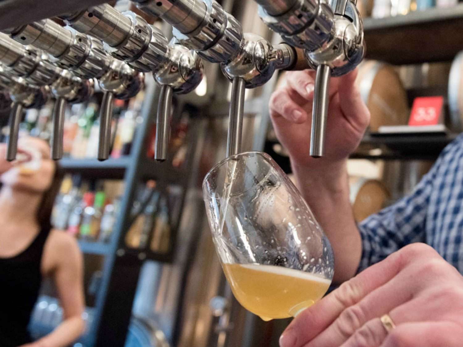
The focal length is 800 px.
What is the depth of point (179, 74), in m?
1.75
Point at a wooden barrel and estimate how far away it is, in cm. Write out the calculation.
Pixel: (382, 94)
Edge pixels: (368, 61), (395, 125)
Size in pixels = √((395 − 368)² + (125 − 61)²) = 69 px
Actual size ≈ 28.5 cm
Distance = focal length × actual size / size in pixels = 800 × 28.5 / 69 = 330.4 cm
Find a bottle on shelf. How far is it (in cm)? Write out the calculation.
Pixel: (161, 229)
Edge pixels: (159, 252), (164, 197)
Size in pixels = √((164 − 159)² + (252 − 197)²) = 55 px
Actual size ≈ 28.5 cm
Distance = focal length × actual size / size in pixels = 800 × 28.5 / 55 = 414.5 cm
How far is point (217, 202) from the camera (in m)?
1.74
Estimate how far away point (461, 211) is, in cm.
247.6
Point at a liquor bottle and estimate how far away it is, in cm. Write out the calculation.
Pixel: (149, 220)
Edge pixels: (141, 247), (156, 191)
Size in pixels = √((156 − 141)² + (247 − 191)²) = 58 px
Actual size ≈ 29.0 cm
Distance = focal length × actual size / size in pixels = 800 × 29.0 / 58 = 400.0 cm
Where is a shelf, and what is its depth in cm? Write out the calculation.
Pixel: (387, 147)
Edge pixels: (266, 151), (453, 139)
Size in pixels = √((453 − 266)² + (151 − 139)²) = 187 px
Actual size ≈ 76.0 cm
Distance = focal length × actual size / size in pixels = 800 × 76.0 / 187 = 325.1 cm
